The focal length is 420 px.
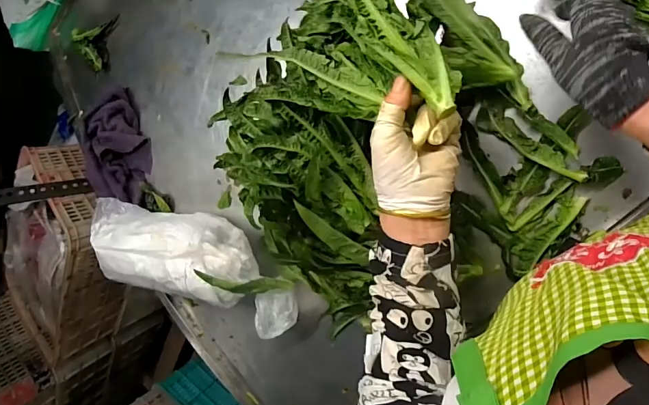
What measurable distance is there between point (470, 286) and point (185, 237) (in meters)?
0.386

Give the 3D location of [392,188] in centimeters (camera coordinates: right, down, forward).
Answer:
(5.6, -1.2, 34.5)

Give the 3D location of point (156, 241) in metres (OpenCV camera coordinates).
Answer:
(-0.256, 0.052, 0.590)

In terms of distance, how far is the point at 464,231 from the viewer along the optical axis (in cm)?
46.8

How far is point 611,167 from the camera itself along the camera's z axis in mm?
383

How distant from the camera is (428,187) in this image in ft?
1.112

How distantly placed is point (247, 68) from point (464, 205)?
14.18 inches

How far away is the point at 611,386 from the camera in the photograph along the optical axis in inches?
6.78

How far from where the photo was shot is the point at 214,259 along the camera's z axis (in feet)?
1.718

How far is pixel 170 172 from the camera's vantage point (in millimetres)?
667

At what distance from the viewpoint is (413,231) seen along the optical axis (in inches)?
13.74

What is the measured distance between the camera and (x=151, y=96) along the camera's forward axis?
671mm

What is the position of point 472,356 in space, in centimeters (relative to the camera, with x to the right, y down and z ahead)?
(10.4, 11.4, 27.7)

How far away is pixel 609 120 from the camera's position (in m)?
0.256
